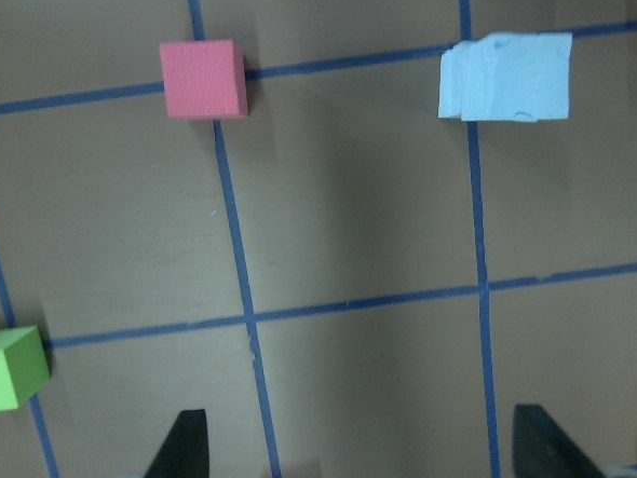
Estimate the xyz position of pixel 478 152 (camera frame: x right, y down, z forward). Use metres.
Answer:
(0.150, -0.081, 0.472)

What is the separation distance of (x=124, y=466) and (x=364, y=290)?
335mm

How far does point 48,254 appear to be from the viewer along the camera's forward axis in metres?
0.51

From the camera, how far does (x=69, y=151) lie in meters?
0.48

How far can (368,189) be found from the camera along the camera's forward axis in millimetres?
480

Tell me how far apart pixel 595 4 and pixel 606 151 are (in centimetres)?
13.1

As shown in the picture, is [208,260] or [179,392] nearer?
[208,260]

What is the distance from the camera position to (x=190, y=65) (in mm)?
395

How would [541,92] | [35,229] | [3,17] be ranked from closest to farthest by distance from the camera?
1. [541,92]
2. [3,17]
3. [35,229]

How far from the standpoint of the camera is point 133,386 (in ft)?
1.78

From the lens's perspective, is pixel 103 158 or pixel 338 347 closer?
pixel 103 158

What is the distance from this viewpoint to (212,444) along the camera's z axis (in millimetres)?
559

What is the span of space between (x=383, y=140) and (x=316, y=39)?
0.11 m

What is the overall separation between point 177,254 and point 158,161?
0.304 feet

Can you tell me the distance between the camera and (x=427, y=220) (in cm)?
48.9

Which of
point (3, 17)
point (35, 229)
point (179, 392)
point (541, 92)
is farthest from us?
point (179, 392)

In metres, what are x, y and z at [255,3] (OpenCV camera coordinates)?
(-0.055, -0.203, 0.435)

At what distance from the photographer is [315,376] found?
0.54 metres

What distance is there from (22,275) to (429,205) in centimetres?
41.3

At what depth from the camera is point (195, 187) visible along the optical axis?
0.48 meters

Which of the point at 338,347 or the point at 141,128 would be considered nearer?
the point at 141,128

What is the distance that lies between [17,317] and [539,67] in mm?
544

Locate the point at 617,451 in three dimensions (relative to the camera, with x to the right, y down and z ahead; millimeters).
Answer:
(336, 240, 564)
